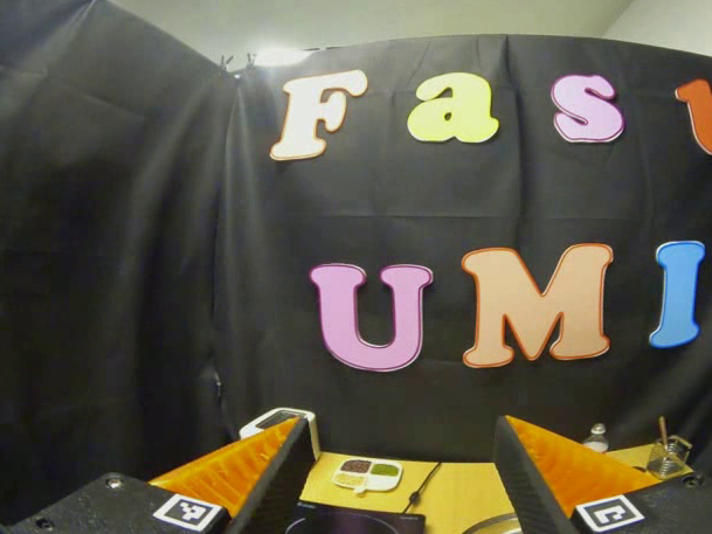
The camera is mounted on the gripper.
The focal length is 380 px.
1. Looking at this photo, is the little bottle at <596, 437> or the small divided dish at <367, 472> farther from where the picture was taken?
The more distant is the small divided dish.
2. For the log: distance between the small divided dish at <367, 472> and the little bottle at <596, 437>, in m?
Approximately 0.53 m.
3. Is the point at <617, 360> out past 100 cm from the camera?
No.
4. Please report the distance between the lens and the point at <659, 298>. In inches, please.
25 in or so.
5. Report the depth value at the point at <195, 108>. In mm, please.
973 mm, roughly.
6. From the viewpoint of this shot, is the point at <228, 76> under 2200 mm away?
Yes.
